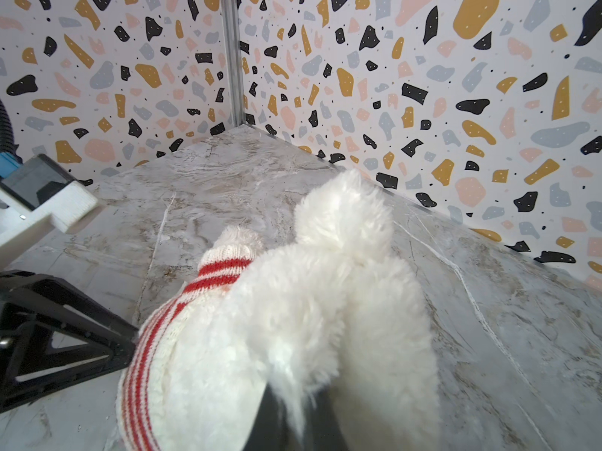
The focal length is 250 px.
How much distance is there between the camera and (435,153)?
0.553 m

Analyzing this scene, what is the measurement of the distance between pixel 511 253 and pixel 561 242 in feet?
0.260

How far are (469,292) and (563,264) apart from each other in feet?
0.770

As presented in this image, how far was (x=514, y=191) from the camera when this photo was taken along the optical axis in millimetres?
497

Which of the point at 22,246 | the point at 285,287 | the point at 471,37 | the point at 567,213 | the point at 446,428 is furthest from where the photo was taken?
the point at 567,213

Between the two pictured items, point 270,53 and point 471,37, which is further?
point 270,53

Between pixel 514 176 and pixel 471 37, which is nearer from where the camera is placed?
pixel 471 37

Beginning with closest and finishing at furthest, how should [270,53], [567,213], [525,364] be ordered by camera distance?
[525,364]
[567,213]
[270,53]

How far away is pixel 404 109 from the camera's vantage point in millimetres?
548

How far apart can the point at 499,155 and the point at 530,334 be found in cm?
29.3

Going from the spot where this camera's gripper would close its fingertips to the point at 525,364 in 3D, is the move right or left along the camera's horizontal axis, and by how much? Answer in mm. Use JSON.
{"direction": "right", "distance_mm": 309}

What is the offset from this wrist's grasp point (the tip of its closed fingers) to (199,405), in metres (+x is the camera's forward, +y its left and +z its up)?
(0.015, 0.041, -0.024)

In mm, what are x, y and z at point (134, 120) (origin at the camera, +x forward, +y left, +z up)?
(625, 418, 248)

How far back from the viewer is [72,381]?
0.536ft

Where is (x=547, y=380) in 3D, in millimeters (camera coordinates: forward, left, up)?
(345, -322, -190)

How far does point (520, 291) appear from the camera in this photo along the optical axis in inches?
17.44

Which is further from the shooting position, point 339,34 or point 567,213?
point 339,34

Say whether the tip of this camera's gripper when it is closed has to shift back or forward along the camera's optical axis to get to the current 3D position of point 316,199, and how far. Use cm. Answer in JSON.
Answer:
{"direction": "forward", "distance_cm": 2.6}

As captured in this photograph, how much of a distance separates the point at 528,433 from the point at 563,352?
0.144 meters

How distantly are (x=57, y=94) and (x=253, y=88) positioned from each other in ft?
1.523

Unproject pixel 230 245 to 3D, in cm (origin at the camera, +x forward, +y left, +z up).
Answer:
(18.9, 5.3, -1.4)

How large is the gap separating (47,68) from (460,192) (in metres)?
0.860

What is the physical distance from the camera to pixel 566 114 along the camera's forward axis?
0.410 metres

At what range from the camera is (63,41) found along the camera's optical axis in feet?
1.551

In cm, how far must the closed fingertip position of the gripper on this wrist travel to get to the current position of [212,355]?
3.7

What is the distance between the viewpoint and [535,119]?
433 millimetres

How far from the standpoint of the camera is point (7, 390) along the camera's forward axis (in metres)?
0.143
